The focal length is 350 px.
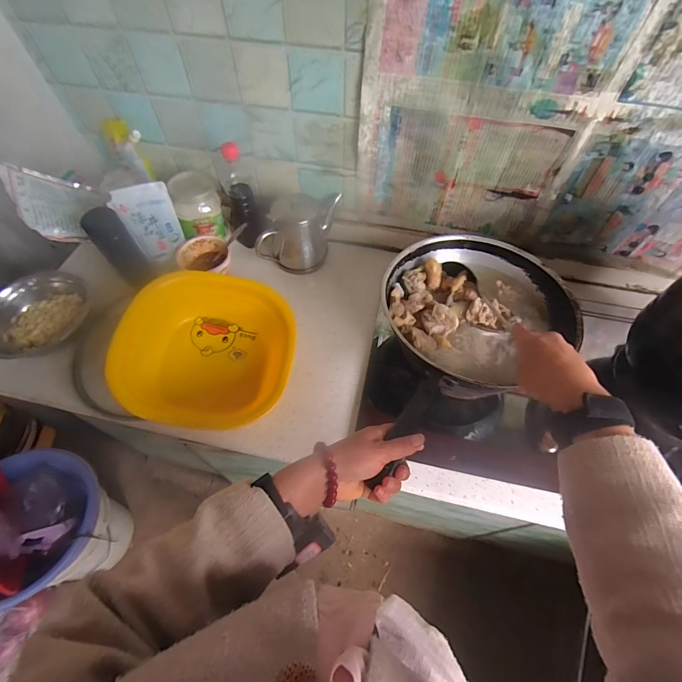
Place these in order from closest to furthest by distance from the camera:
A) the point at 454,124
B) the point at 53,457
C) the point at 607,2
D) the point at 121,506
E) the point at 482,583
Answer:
the point at 607,2 → the point at 454,124 → the point at 53,457 → the point at 482,583 → the point at 121,506

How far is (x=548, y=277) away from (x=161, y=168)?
874 millimetres

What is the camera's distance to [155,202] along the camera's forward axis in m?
0.70

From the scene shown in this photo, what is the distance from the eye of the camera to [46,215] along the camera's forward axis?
2.304 ft

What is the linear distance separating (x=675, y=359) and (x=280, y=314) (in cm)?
61.1

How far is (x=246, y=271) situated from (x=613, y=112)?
712mm

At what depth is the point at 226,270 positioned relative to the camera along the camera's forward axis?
761 millimetres

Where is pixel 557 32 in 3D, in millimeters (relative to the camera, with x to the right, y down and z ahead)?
(306, -436, 500)

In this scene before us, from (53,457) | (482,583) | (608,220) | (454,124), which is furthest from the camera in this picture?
(482,583)

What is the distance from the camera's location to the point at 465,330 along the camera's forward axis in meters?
0.59

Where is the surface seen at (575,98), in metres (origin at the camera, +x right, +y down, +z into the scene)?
(0.370, -0.382, 0.558)

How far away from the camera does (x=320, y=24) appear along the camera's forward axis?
1.819ft

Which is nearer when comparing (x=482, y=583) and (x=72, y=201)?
(x=72, y=201)

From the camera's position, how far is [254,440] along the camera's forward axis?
2.019 feet

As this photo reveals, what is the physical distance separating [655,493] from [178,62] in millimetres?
898

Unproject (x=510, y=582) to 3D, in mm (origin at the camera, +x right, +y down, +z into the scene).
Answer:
(521, 741, 1085)

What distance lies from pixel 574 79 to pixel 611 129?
4.42 inches

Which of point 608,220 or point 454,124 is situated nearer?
point 454,124

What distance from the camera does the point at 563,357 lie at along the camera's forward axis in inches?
14.15

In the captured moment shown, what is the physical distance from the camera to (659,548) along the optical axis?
0.24 m

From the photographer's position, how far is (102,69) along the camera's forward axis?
68.5 cm

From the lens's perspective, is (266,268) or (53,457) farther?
(53,457)

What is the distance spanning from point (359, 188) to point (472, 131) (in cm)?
23.9
